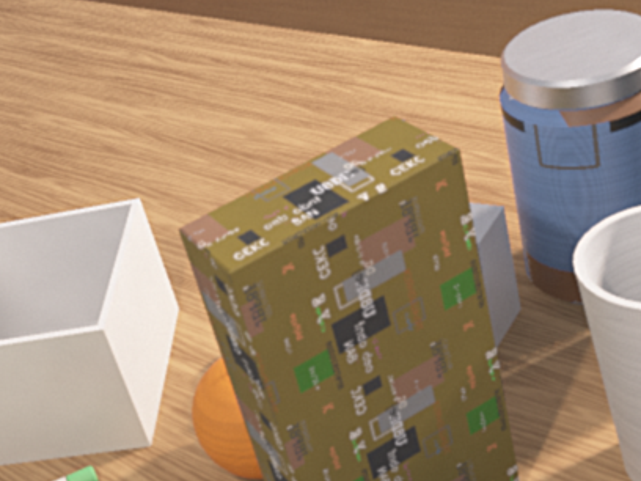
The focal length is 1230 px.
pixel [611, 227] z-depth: 488 millimetres
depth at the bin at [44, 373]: 573 millimetres
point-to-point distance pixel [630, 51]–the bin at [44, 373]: 301 millimetres
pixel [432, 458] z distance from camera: 487 millimetres
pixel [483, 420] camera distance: 494 millimetres
